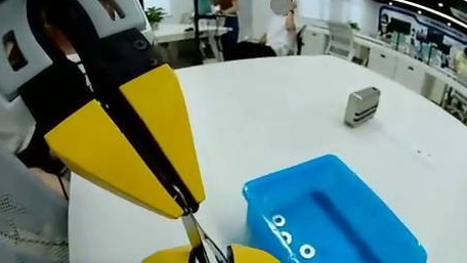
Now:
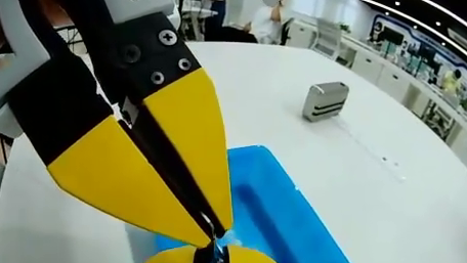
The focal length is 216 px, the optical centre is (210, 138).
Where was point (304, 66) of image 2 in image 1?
[331, 73]
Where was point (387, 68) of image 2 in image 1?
[401, 60]
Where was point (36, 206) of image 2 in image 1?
[118, 240]
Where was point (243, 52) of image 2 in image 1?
[273, 67]
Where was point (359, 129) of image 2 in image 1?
[394, 128]
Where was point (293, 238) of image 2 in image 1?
[367, 230]
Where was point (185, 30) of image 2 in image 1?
[203, 48]
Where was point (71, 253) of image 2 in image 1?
out of view
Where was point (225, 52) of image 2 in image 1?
[257, 69]
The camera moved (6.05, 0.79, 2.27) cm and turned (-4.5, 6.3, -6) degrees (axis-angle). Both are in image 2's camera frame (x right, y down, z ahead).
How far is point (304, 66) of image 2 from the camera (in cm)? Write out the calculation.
Same point in image 1: (331, 73)
Lens distortion: too large to triangulate
Depth by eye ≈ 68.6 cm
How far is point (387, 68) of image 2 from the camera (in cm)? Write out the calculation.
Same point in image 1: (401, 60)
Lens distortion: too large to triangulate
Depth by eye ≈ 166.5 cm
